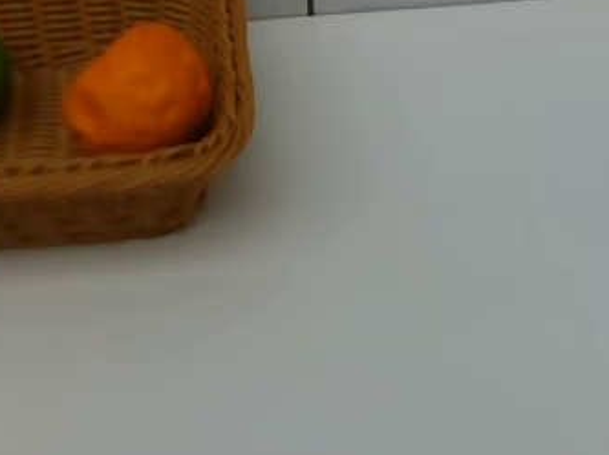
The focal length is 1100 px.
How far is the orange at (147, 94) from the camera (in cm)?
53.5
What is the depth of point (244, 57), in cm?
56.0
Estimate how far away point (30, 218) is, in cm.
52.4
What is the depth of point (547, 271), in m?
0.535
